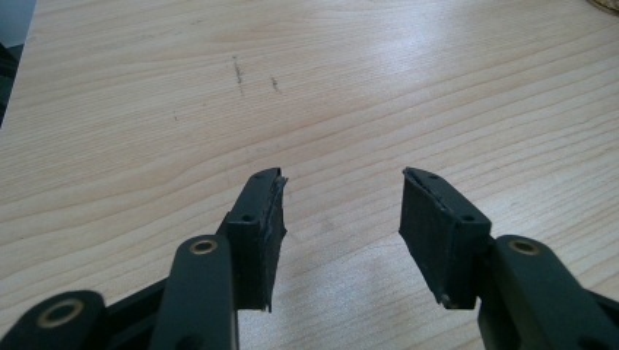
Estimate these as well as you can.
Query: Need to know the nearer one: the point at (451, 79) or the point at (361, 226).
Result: point at (361, 226)
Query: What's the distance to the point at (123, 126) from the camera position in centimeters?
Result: 19.0
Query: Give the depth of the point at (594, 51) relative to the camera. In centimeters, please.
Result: 19.6
